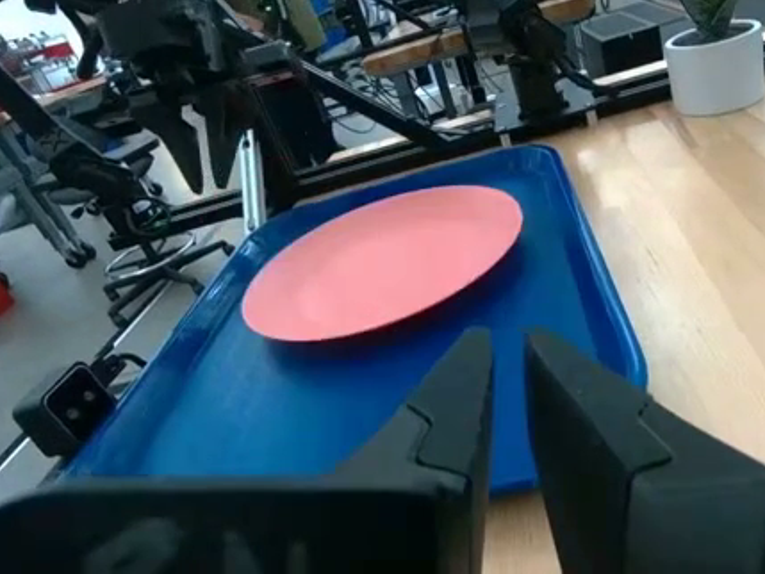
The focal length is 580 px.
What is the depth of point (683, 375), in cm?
30.9
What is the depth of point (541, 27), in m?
0.672
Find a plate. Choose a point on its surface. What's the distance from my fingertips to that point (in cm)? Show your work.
Where the fingertips would meet: at (522, 350), depth ~ 10.9 cm
Plate: at (389, 259), depth ~ 52.1 cm
Ahead = object depth - fingertip depth = 52.1 - 10.9 = 41.2 cm
Right of the fingertips ~ -8.0 cm
Down from the fingertips ~ -1.3 cm
Straight-line distance = sqrt(ahead**2 + right**2 + down**2) = sqrt(41.2**2 + (-8.0)**2 + (-1.3)**2) = 42.0 cm
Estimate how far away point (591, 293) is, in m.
0.383
